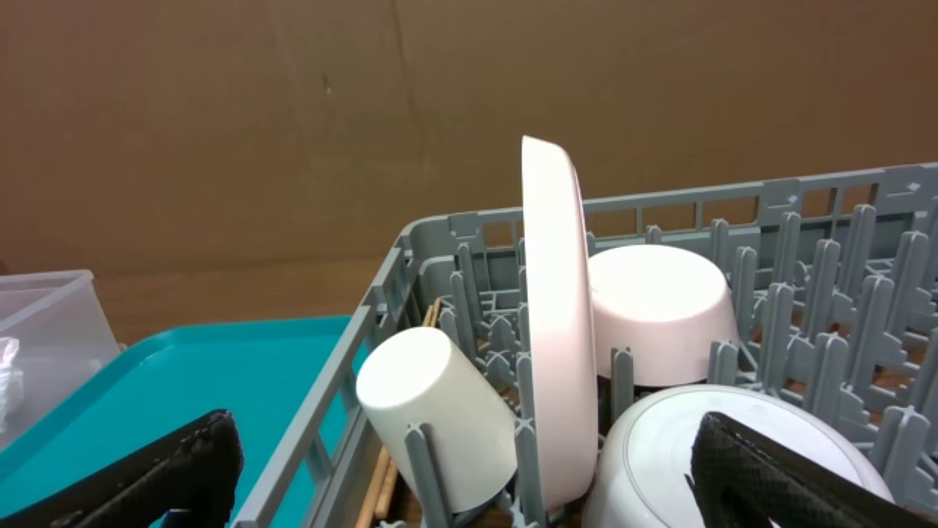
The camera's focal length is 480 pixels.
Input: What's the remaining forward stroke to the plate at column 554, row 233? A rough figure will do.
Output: The plate at column 554, row 233 is 9 centimetres ahead.
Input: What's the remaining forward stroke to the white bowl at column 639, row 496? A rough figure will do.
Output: The white bowl at column 639, row 496 is 5 centimetres ahead.
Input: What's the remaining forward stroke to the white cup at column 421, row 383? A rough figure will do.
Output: The white cup at column 421, row 383 is 12 centimetres ahead.
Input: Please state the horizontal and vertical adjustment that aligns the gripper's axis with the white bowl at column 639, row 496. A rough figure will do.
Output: Go 6 centimetres right and 8 centimetres down.
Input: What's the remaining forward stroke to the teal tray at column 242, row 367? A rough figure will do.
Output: The teal tray at column 242, row 367 is 31 centimetres ahead.
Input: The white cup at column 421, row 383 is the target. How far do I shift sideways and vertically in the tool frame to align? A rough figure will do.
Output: The gripper should go 2 centimetres left and 8 centimetres down.
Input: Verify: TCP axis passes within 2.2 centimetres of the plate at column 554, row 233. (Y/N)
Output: N
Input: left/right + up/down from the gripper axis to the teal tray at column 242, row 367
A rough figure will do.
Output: Move 22 centimetres left and 21 centimetres down.
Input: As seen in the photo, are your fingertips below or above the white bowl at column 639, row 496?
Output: In the photo, the fingertips are above the white bowl at column 639, row 496.
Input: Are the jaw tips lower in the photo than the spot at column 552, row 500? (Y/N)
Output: N.
